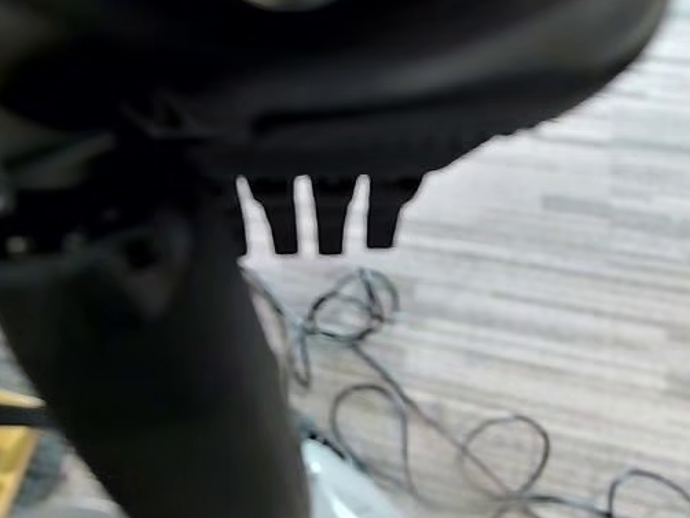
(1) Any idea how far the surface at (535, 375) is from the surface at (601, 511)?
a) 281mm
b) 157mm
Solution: b
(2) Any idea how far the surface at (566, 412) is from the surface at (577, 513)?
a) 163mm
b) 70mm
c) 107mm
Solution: c
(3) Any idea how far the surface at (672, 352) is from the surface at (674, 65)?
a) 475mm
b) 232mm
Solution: a
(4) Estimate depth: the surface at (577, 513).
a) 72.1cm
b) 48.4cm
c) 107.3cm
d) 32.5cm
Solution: b
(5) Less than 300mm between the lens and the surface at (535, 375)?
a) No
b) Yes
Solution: a
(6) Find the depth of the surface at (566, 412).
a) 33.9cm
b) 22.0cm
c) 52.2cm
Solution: c
